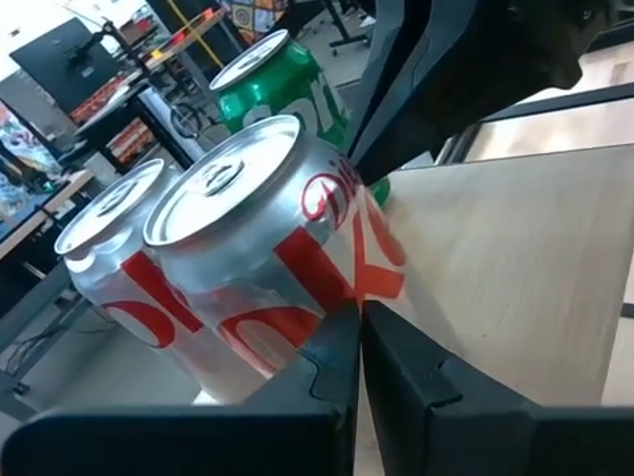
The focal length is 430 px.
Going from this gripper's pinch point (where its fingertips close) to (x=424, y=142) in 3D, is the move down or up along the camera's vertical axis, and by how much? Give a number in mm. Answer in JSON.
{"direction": "up", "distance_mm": 54}

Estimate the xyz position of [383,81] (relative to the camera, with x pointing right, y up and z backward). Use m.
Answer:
(0.023, 0.055, -0.149)

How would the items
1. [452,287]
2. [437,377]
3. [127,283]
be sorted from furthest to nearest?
[452,287] > [127,283] > [437,377]

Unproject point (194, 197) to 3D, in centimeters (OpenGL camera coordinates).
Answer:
(-3.5, 1.1, -12.3)

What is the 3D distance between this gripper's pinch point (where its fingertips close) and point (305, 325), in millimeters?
14

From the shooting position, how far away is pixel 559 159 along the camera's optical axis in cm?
23.0

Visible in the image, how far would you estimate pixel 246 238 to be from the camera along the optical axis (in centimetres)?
10.3

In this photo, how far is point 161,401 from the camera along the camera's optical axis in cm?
191.0

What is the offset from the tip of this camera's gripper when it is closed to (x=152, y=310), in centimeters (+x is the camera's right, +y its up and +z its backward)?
(-7.4, -0.7, -5.4)

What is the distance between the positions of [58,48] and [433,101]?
10.564 feet

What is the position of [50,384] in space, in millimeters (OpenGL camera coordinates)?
(-1644, -902, -2624)

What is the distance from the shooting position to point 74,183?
2322 millimetres

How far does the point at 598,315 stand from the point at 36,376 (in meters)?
3.431

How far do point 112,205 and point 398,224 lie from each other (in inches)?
6.42

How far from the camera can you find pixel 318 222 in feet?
0.339

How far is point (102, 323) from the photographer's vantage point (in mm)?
2800

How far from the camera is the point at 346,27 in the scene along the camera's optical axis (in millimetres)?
4261

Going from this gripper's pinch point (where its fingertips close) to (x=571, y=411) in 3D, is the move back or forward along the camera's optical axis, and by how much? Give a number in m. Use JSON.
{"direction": "back", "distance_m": 0.075}

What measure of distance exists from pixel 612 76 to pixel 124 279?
0.571m

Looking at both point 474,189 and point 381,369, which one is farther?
point 474,189

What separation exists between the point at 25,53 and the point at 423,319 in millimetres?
3100

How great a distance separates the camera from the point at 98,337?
8.906 ft

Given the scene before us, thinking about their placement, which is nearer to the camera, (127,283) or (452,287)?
(127,283)

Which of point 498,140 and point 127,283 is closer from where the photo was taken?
point 127,283

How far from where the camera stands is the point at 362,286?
0.114 meters

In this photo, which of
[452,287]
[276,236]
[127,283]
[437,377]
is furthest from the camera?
[452,287]

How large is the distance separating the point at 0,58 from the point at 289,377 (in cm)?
482.7
